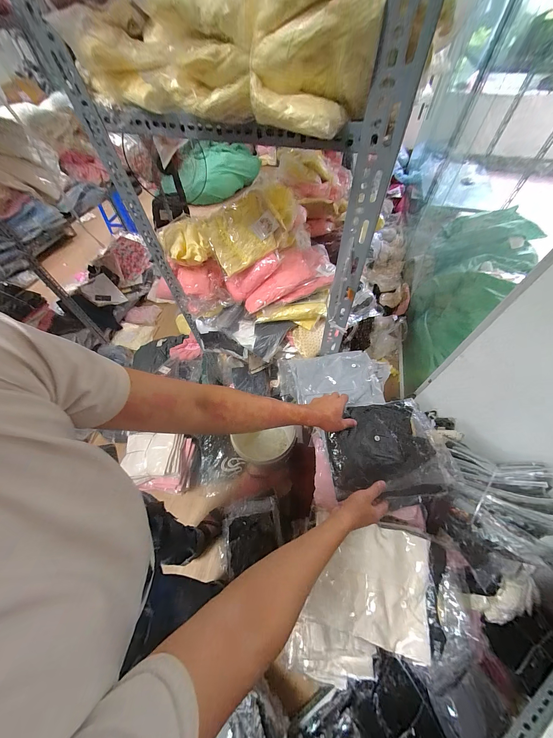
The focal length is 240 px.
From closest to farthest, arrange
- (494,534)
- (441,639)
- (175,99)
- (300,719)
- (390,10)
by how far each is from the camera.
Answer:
(390,10), (175,99), (441,639), (494,534), (300,719)

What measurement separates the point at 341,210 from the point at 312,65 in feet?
2.966

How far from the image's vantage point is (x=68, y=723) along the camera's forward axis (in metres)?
0.150

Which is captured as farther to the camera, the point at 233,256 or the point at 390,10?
the point at 233,256

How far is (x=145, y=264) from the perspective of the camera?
6.629ft

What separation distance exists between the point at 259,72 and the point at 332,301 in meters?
0.413

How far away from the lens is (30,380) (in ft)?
0.678

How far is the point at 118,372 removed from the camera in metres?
0.285

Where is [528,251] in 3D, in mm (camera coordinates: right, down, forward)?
(1627, -755, 1570)

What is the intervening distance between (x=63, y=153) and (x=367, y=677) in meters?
2.811

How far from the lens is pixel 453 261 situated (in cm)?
170.2

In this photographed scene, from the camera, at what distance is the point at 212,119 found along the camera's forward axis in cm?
40.5

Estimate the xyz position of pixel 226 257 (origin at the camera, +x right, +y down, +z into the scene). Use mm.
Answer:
(-153, -341, 746)

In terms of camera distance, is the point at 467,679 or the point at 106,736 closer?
the point at 106,736

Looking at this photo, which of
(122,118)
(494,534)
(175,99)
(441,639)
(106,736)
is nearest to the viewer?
(106,736)

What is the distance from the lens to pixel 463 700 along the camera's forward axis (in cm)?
75.1

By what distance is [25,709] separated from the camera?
0.138 m

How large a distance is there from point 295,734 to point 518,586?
85.4 centimetres

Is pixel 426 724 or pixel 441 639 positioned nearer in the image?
pixel 441 639

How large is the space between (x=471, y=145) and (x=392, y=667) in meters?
3.064

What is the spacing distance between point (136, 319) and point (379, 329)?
1815 millimetres

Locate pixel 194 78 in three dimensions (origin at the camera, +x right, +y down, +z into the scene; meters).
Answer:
(-0.114, -0.402, 0.337)

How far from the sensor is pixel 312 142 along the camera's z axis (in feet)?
1.241
